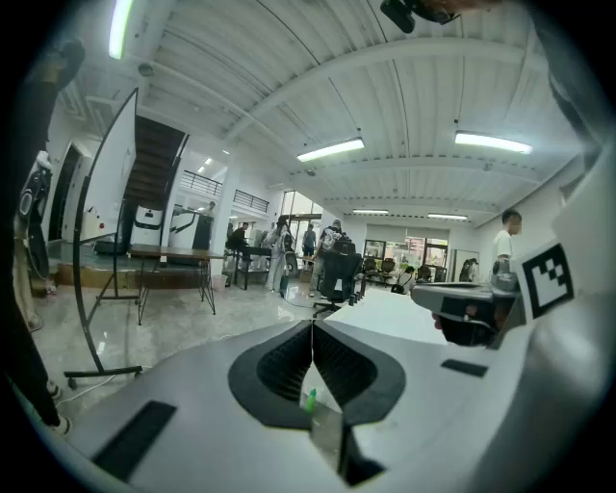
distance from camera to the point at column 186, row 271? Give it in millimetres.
2051 mm
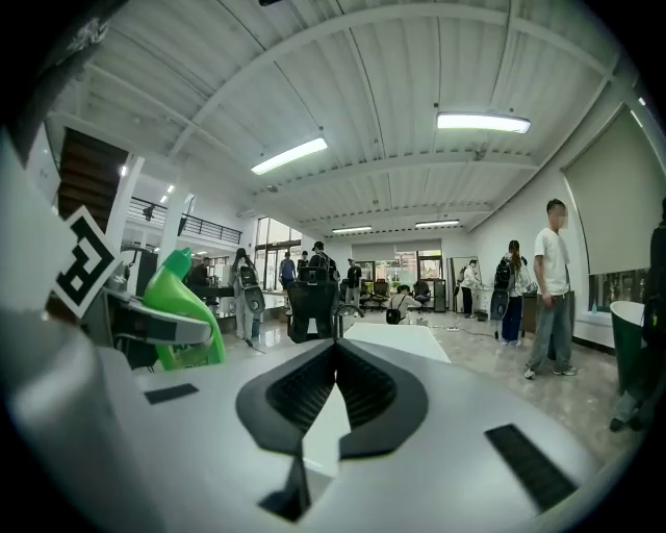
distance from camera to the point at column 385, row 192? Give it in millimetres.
3112 mm
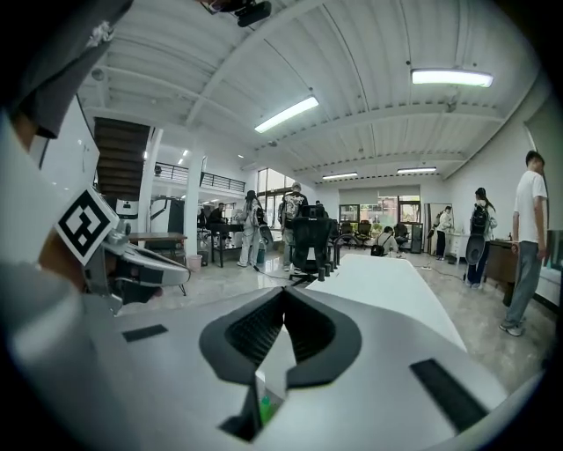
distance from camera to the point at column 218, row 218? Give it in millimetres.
4100 mm
